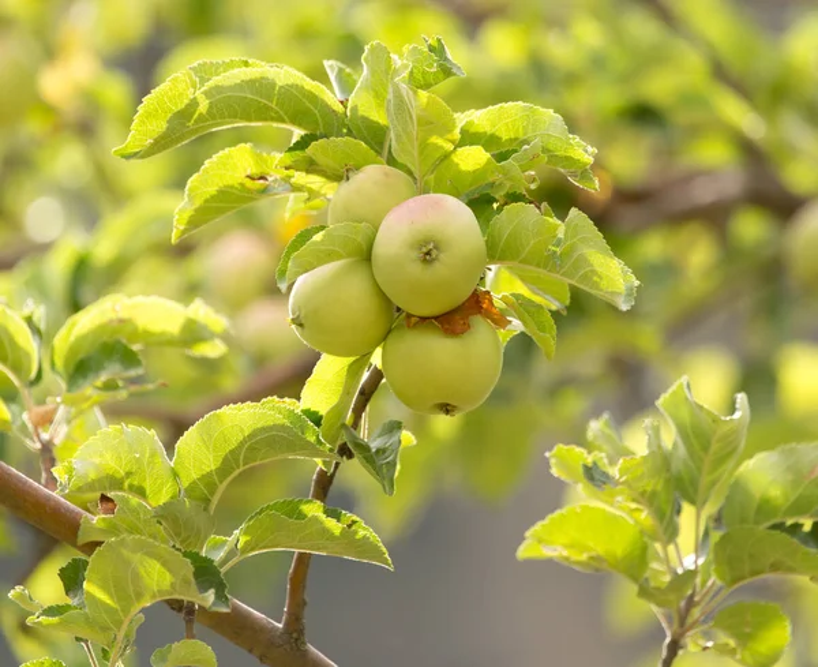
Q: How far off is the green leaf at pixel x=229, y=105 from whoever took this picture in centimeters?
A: 85.3
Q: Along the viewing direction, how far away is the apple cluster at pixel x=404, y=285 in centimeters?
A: 79.9
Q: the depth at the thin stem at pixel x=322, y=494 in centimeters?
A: 86.5
